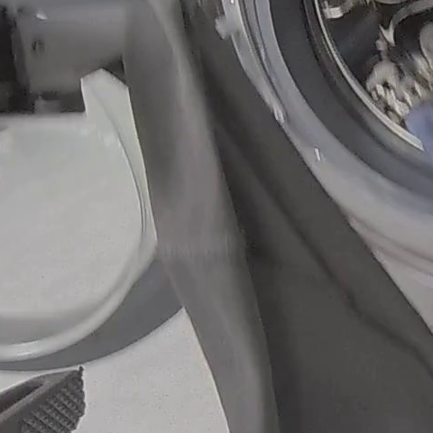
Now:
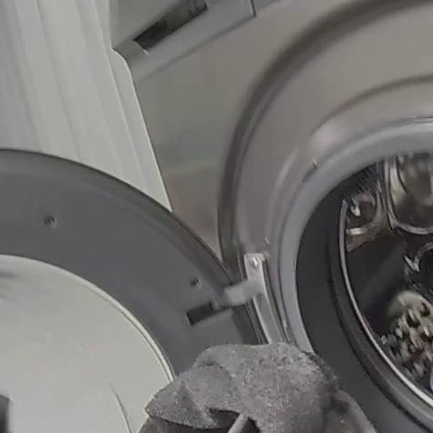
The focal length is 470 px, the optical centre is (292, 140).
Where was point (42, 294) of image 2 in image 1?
hidden
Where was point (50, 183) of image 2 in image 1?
out of view
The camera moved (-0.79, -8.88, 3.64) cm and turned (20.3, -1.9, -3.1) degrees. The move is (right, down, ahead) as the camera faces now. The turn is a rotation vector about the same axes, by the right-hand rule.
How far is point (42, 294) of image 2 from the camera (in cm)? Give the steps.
Match in image 1: hidden, so can't triangulate
Depth ≈ 34.2 cm
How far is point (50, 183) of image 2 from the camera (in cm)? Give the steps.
Match in image 1: out of view, so can't triangulate
Depth ≈ 34.7 cm
